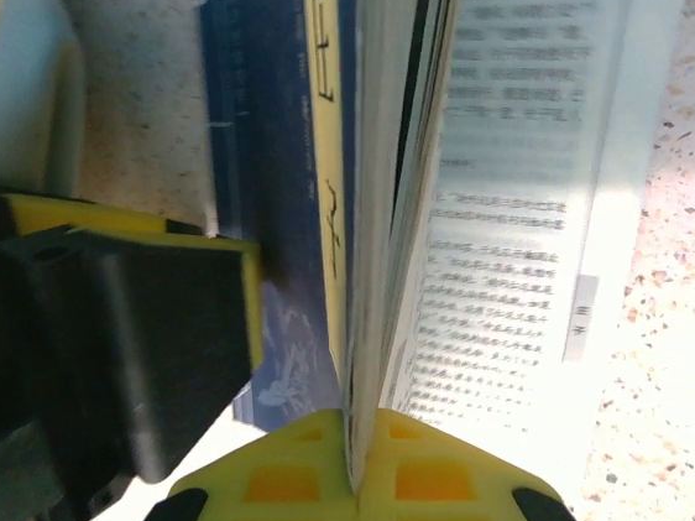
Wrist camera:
Between point (x=370, y=458) and the blue book at pixel (x=273, y=201), the distance is 3.9 inches.
Between point (x=628, y=105) and point (x=67, y=20), the distance is 6.9 inches.
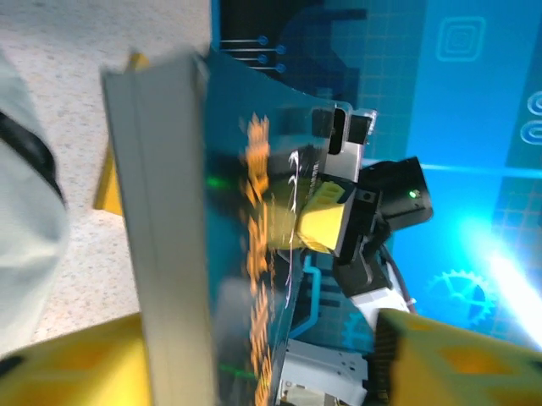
Between point (x=500, y=368) and point (x=368, y=245), the distance is 12.4 inches.
Between point (x=461, y=70) and point (x=515, y=359), the distance is 28.0 inches.
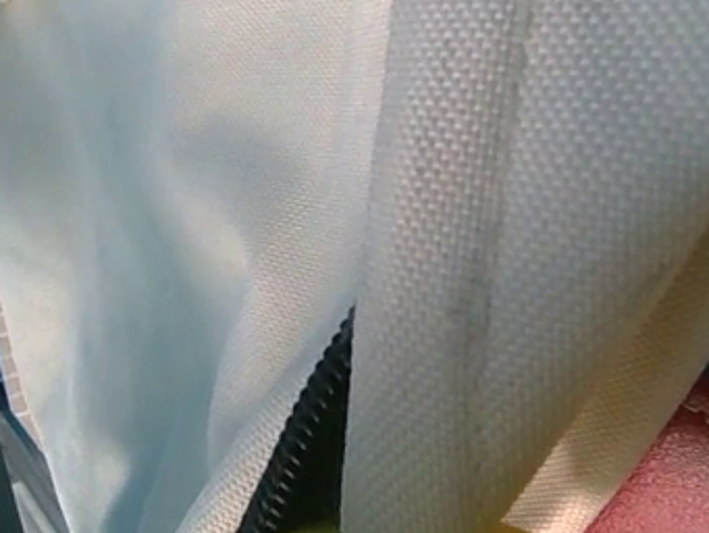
Between the black zipper teeth at pixel (x=304, y=452) and point (x=489, y=296), the distance is 1.1 inches.
Between point (x=161, y=190) and point (x=695, y=290), the distance is 5.0 inches.
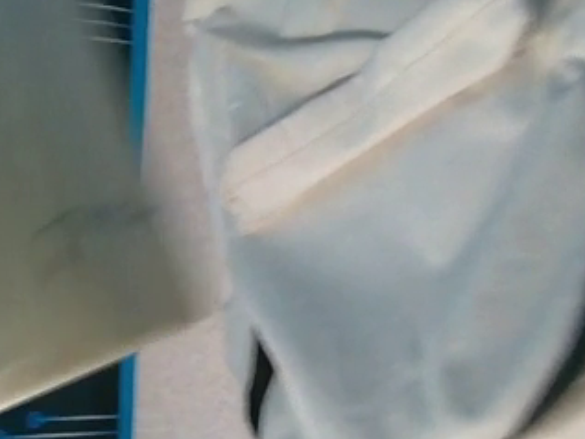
Between point (x=167, y=135) and point (x=327, y=338), the distance is 16.2 inches.
Between the student bag at pixel (x=436, y=190) and point (x=141, y=10), the distance is 22.6 inches.
